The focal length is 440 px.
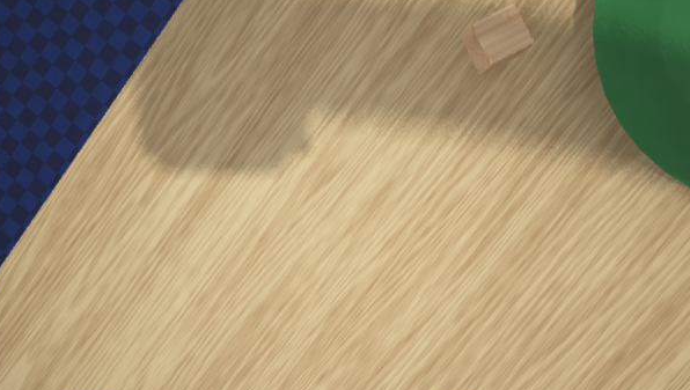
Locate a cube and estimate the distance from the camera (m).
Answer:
[497,38], 0.306 m

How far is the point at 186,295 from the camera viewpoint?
0.349m

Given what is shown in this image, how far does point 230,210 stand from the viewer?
34.6cm

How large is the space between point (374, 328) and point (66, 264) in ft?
0.862

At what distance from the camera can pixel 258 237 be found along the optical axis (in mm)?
346

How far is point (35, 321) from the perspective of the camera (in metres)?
0.355

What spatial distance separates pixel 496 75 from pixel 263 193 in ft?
0.648

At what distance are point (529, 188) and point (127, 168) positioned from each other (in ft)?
1.038

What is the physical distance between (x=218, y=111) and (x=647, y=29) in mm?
317

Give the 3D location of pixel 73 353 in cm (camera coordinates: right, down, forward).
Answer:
(-23.2, 13.5, 35.4)

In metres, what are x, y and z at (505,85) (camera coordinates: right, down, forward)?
(0.117, -0.081, 0.337)

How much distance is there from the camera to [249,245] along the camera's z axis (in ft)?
1.137

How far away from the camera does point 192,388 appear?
0.351m

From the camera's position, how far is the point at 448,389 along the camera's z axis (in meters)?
0.344

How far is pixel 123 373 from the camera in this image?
35.3 cm
